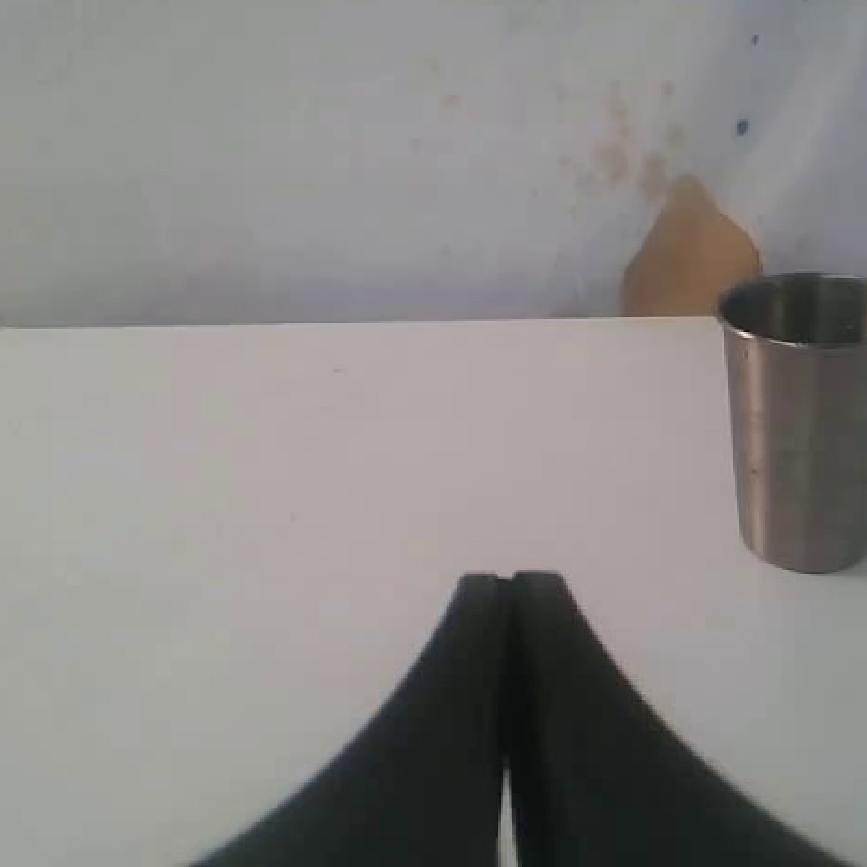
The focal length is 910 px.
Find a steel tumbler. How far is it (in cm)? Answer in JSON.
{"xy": [817, 418], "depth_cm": 38.7}
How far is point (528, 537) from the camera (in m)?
0.469
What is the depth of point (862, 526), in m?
0.427
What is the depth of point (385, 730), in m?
0.078
